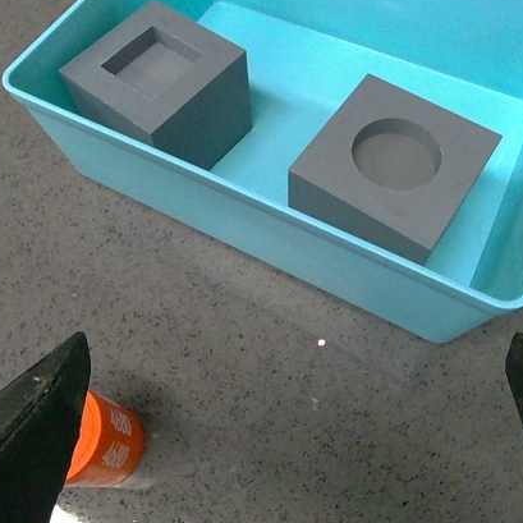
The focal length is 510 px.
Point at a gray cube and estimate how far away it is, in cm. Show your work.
Pixel: (161, 79)
Edge pixels: (93, 44), (250, 123)
Apparent size = sqrt((250 - 93)**2 + (123 - 44)**2) = 176 px
Actual size ~ 12.6 cm
Depth = focal length * actual size / apparent size = 510 * 12.6 / 176 = 36.5 cm
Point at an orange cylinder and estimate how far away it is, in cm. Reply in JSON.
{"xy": [108, 453], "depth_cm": 24.3}
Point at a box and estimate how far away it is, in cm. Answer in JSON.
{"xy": [329, 1], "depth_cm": 42.2}
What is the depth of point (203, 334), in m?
0.33
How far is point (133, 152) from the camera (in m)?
0.29
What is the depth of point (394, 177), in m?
0.29
